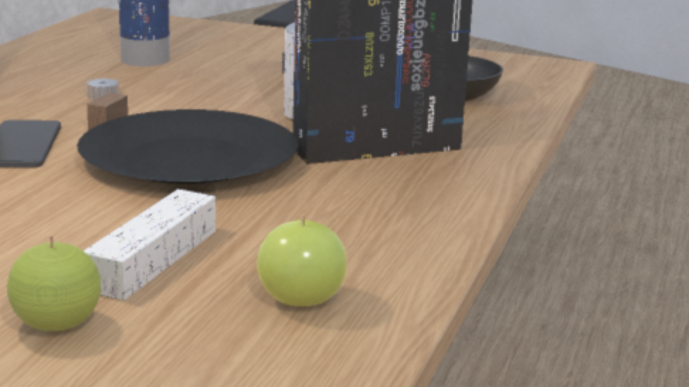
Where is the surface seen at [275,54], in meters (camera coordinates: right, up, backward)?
(-0.109, 0.220, -1.816)

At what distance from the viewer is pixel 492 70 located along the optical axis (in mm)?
1646

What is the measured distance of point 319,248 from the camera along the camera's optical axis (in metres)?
0.980

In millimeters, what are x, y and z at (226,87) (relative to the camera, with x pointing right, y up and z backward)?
(-169, 152, -1639)

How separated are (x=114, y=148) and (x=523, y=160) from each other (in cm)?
48.9

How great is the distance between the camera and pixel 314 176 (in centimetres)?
131.6

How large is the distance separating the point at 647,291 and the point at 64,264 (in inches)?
86.30

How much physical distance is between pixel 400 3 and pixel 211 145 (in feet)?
0.933

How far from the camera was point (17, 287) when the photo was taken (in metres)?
0.921

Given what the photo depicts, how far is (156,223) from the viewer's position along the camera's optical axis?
1076 millimetres

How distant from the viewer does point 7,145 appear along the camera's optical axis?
1354 mm

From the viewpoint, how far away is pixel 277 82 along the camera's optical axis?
5.470ft

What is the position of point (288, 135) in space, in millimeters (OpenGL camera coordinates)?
(-67, 70, -1382)

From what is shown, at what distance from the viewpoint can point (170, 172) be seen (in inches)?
51.22

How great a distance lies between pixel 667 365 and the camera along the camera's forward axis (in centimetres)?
254.3
